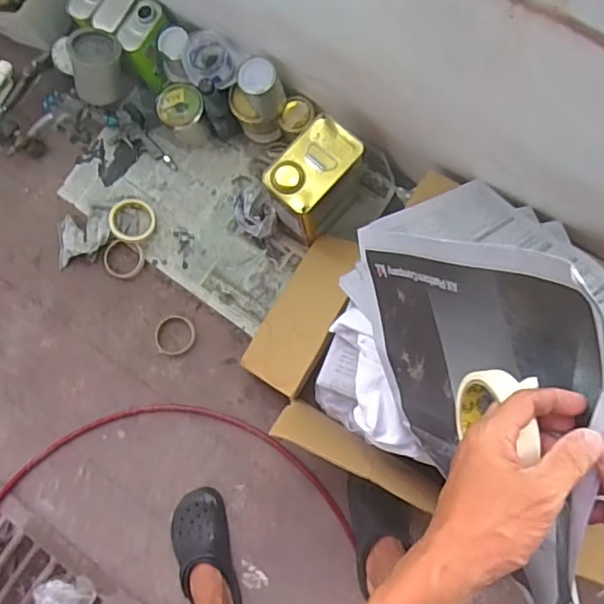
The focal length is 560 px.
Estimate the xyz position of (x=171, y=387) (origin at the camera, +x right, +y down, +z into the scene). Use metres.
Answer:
(-0.279, 0.182, 1.208)

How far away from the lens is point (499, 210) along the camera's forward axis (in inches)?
37.18

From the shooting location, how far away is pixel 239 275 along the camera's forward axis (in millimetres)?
1224

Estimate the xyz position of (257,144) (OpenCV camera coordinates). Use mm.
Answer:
(-97, -342, 1226)

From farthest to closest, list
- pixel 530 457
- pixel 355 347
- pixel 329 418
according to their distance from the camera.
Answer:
pixel 329 418 → pixel 355 347 → pixel 530 457

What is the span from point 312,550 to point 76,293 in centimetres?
75.0

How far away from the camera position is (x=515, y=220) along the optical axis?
0.94m

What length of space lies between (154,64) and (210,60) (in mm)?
152

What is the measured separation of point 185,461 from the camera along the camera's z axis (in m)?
1.18

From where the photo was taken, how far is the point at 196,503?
112.1cm

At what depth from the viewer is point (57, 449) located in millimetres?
1218

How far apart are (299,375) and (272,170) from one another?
0.37 m

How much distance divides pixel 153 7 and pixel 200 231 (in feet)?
1.50

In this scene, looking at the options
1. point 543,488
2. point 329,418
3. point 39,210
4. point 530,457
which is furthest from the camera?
point 39,210

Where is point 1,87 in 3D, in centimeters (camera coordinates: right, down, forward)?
(-69.5, -49.6, 130.4)

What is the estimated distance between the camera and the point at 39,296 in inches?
50.14

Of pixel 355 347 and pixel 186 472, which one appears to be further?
pixel 186 472

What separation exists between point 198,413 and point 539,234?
2.440 feet

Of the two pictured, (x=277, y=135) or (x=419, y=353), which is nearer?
(x=419, y=353)

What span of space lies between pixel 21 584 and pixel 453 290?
1182mm

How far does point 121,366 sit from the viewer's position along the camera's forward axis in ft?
4.04

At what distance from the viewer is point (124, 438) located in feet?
3.94

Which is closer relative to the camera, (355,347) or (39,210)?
(355,347)
